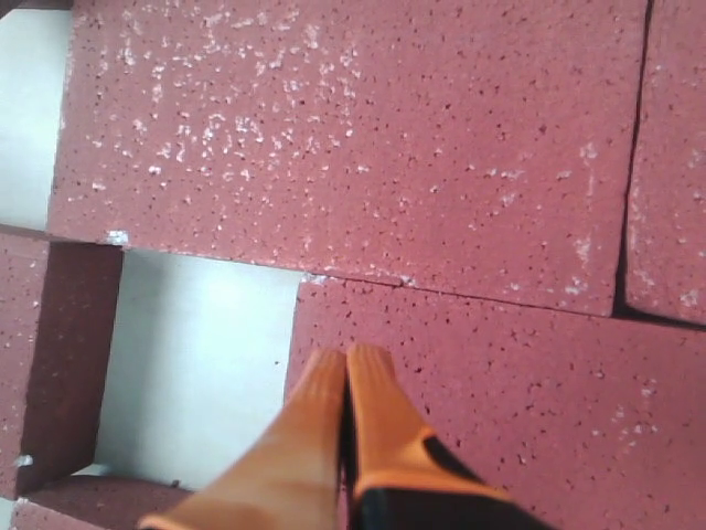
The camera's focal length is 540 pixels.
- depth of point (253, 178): 8.7 inches.
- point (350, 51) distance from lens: 8.3 inches.
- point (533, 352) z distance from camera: 7.3 inches.
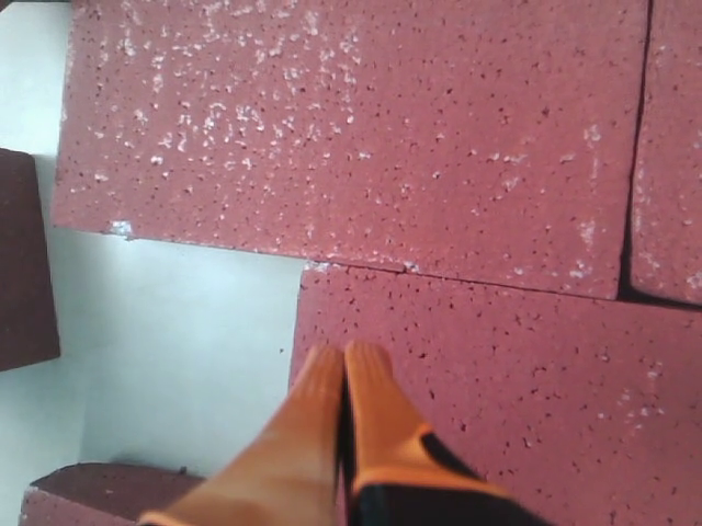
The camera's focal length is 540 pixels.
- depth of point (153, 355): 11.2 inches.
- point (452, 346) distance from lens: 7.6 inches.
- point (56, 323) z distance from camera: 12.0 inches.
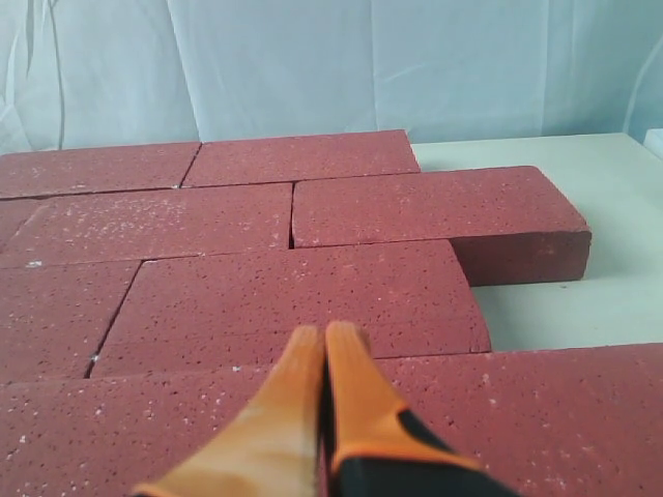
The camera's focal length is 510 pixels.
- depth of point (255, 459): 2.6 inches.
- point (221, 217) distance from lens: 17.4 inches.
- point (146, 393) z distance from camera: 11.0 inches.
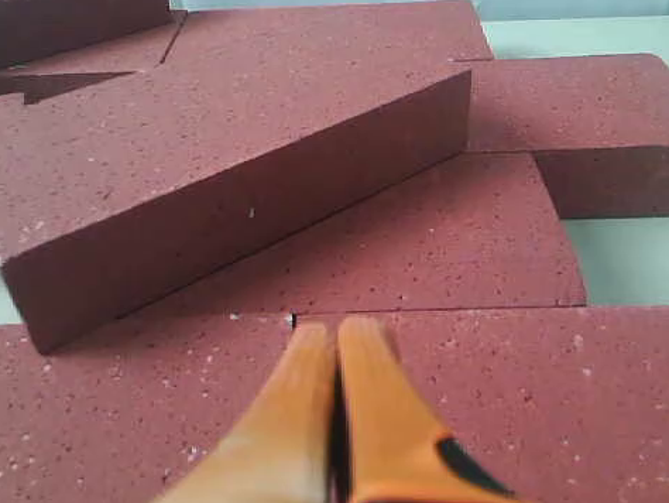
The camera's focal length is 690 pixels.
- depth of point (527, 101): 16.5 inches.
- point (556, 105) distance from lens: 16.3 inches.
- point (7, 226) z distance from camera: 10.6 inches.
